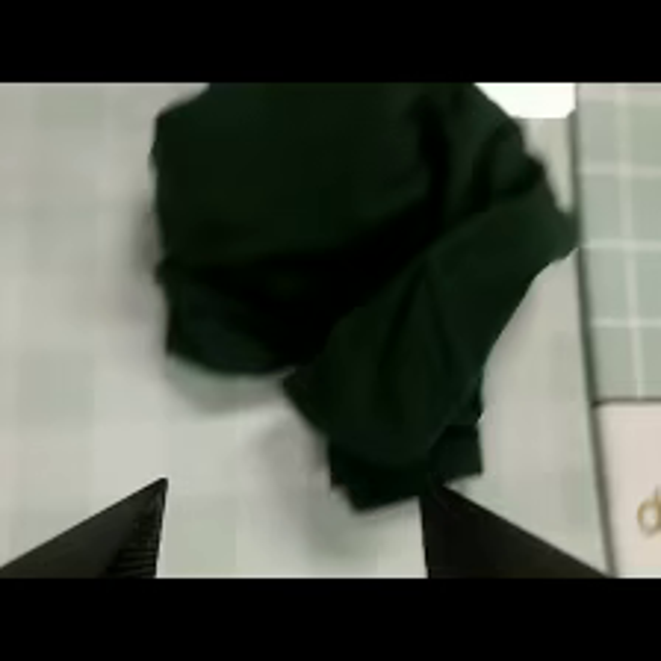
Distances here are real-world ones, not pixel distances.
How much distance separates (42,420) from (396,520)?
0.20m

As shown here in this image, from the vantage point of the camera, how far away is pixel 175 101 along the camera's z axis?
0.43 metres

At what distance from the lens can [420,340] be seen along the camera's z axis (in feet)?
1.07

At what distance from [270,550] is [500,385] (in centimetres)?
17.6

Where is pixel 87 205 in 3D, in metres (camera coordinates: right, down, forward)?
(-0.118, -0.096, 0.400)

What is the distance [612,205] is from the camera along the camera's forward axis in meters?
0.46

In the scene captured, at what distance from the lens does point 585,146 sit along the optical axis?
0.47 meters

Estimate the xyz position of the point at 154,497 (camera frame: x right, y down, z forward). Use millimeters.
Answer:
(-35, 34, 179)

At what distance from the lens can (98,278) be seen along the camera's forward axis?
39.3cm

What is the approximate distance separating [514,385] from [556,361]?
0.110 feet

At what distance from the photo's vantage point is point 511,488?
0.41 meters

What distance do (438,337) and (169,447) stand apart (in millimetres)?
158

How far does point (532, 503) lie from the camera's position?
0.41 metres

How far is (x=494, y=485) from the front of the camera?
0.40 meters

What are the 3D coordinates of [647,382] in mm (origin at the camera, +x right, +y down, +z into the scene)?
(234, 10, 440)

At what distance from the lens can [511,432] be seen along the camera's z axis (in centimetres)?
41.7

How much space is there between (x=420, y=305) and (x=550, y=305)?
0.502ft

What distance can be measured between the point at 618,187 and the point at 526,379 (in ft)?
0.52
